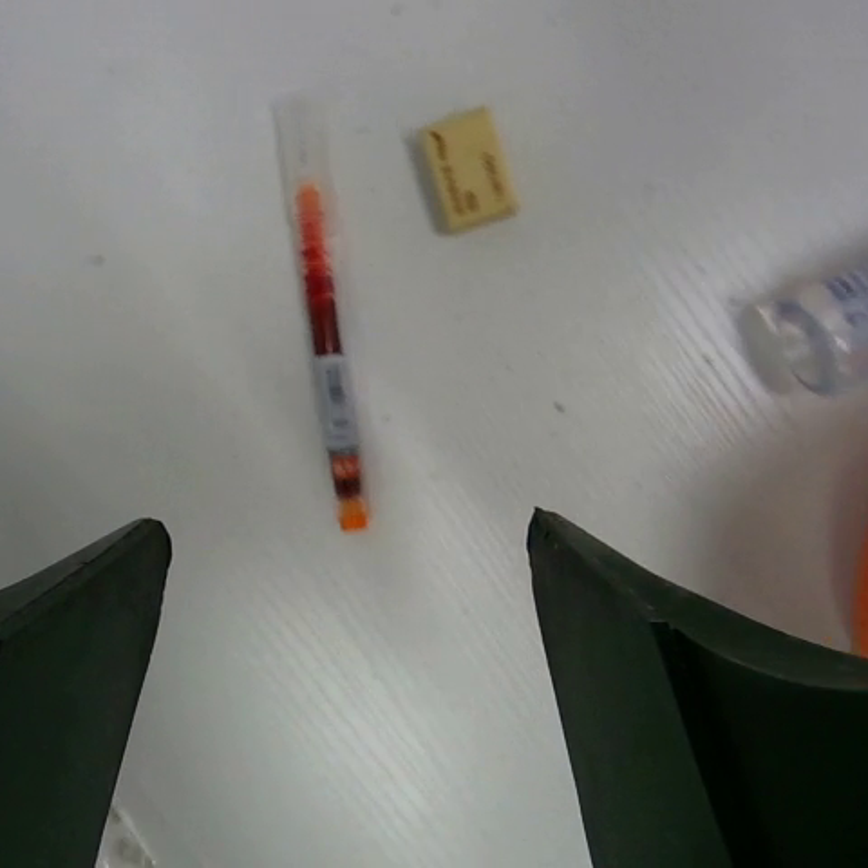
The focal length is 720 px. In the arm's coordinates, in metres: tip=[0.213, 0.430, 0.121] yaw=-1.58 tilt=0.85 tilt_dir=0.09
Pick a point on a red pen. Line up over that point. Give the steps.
Red pen: pixel (299, 118)
Going straight down, the gripper lands at: (387, 489)
Offset right in the picture ≈ -0.027 m
Offset up in the picture ≈ 0.122 m
Picture right, in the arm's axes = (cos(yaw), sin(yaw)) = (cos(-1.58), sin(-1.58)) = (-0.009, -1.000)
Picture up, in the arm's axes = (-sin(yaw), cos(yaw)) = (1.000, -0.009)
Move = offset right * picture right + offset up * picture up = -0.027 * (-0.009, -1.000) + 0.122 * (1.000, -0.009) = (0.122, 0.026) m
Target = tip + move = (0.213, 0.430) + (0.122, 0.026) = (0.335, 0.456) m
Distance to move = sqrt(0.122^2 + 0.026^2) = 0.125 m
Lined up before the move (within 0.02 m)? 0.125 >= 0.02, so no
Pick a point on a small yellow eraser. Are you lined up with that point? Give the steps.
Small yellow eraser: pixel (463, 149)
Going straight down, the gripper lands at: (387, 489)
Offset right in the picture ≈ 0.026 m
Offset up in the picture ≈ 0.105 m
Picture right, in the arm's axes = (cos(yaw), sin(yaw)) = (cos(-1.58), sin(-1.58)) = (-0.009, -1.000)
Picture up, in the arm's axes = (-sin(yaw), cos(yaw)) = (1.000, -0.009)
Move = offset right * picture right + offset up * picture up = 0.026 * (-0.009, -1.000) + 0.105 * (1.000, -0.009) = (0.105, -0.027) m
Target = tip + move = (0.213, 0.430) + (0.105, -0.027) = (0.318, 0.403) m
Distance to move = sqrt(0.105^2 + (-0.027)^2) = 0.108 m
Lined up (within 0.02 m)? 0.108 >= 0.02, so no
